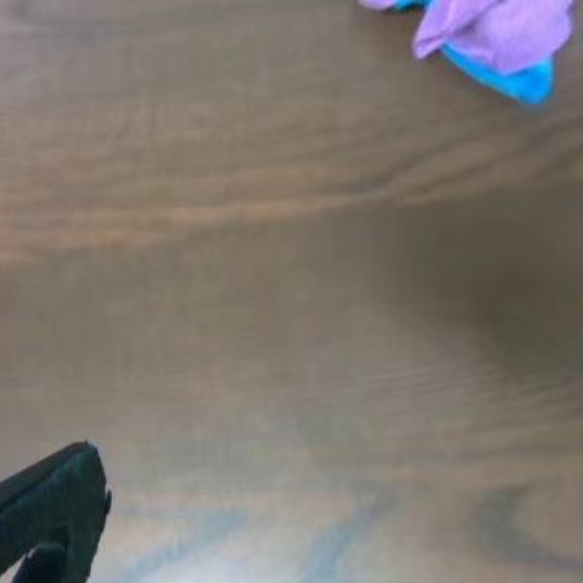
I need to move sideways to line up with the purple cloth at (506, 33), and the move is 10.6 cm to the right.
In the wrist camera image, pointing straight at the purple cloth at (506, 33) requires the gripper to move up.
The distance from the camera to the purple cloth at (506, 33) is 36.0 cm.
